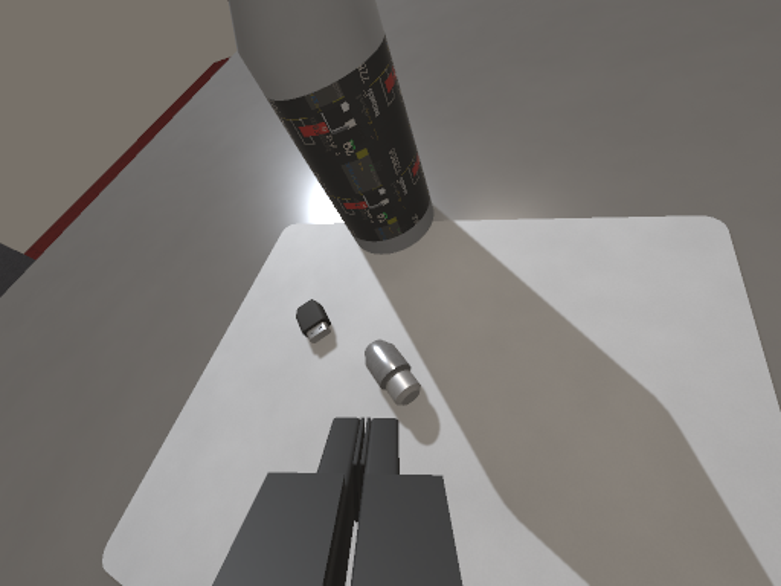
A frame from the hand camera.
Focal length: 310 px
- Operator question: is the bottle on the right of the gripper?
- no
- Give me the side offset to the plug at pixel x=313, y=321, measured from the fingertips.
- Something like 1.7 in left.
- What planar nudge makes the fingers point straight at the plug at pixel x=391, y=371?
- Needs 0.3 in right and 0.0 in up to point at the plug at pixel x=391, y=371.
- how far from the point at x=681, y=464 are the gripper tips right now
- I estimate 4.9 in.
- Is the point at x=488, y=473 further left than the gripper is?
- no
